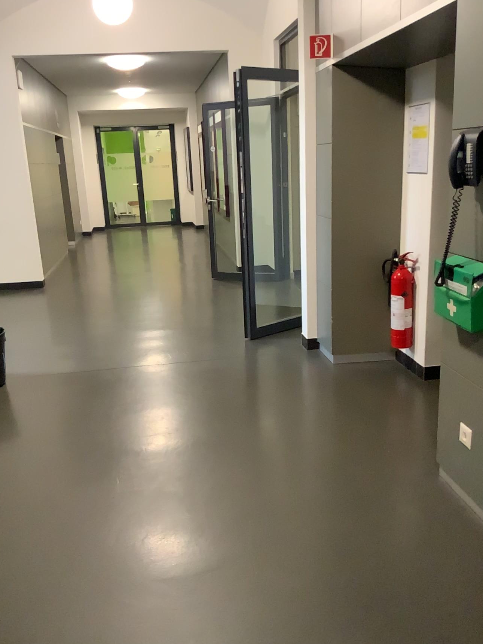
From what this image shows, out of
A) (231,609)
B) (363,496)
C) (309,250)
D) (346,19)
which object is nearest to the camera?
(231,609)

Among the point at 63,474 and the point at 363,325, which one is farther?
the point at 363,325

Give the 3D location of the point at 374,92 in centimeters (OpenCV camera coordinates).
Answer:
(89, -153, 398)

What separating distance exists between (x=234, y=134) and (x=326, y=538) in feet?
11.1

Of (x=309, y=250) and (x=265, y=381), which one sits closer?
(x=265, y=381)

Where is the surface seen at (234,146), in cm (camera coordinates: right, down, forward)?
(-6, -143, 482)

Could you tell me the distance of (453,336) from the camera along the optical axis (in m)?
2.49

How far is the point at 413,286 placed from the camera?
4123 millimetres

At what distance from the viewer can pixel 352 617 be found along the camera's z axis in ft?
6.66

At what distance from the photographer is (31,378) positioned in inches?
172

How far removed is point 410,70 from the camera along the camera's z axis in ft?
12.6

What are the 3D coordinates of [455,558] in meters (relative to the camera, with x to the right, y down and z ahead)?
(0.82, 0.91, 2.30)

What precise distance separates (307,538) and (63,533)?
103 cm

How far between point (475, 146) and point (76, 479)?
234 centimetres

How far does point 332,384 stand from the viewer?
4.13 meters

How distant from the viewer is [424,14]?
2.57 meters

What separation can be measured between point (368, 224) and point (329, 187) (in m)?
0.38

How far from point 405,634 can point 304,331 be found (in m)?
3.11

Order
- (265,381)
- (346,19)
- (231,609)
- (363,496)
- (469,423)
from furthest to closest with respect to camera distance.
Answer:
1. (265,381)
2. (346,19)
3. (363,496)
4. (469,423)
5. (231,609)

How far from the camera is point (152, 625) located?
79.7 inches

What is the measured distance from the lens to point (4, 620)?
2070 mm

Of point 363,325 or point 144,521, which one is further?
point 363,325

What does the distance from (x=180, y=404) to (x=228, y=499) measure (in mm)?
1176
